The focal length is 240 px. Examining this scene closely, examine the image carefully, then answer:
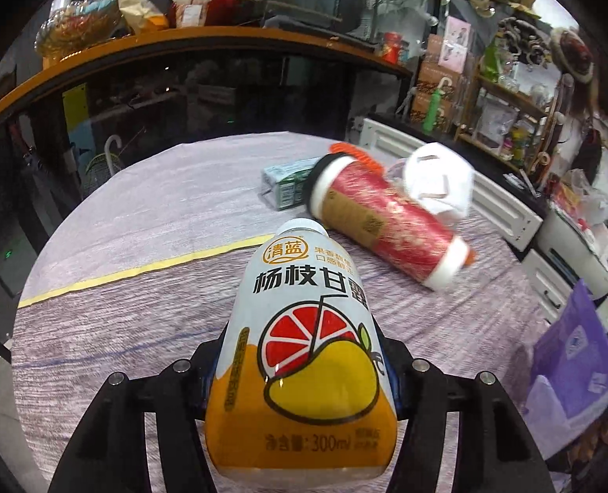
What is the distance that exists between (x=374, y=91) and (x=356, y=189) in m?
1.322

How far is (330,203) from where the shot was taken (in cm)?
24.9

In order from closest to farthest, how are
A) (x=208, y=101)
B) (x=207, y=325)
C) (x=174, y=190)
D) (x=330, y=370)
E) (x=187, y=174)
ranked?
(x=330, y=370) < (x=207, y=325) < (x=174, y=190) < (x=187, y=174) < (x=208, y=101)

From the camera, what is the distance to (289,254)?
0.102 meters

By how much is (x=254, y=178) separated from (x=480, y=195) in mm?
759

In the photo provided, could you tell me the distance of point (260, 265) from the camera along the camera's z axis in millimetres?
103

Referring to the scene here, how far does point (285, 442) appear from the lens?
45 millimetres

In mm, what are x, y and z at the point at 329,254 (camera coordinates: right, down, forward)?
(11, 3, 106)

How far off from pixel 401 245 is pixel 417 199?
0.078 meters

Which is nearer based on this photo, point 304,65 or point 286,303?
point 286,303

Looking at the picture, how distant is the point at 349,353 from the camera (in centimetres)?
6.6

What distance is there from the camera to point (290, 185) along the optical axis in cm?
29.4

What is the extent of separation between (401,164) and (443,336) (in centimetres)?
23.4

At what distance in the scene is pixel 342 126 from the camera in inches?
54.37

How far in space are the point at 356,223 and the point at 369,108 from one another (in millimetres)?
1349

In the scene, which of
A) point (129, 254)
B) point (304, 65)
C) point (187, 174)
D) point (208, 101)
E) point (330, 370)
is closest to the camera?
point (330, 370)

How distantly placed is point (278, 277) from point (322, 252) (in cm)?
2.4

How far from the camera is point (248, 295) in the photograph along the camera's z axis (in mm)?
90

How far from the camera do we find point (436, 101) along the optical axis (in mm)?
743

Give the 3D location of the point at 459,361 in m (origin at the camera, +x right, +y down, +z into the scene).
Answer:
(0.150, 0.108, 0.176)

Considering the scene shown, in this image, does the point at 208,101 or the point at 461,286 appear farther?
the point at 208,101

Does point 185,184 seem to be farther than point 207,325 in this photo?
Yes

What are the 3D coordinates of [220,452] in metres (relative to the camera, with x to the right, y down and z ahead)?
(-0.022, 0.054, 0.044)
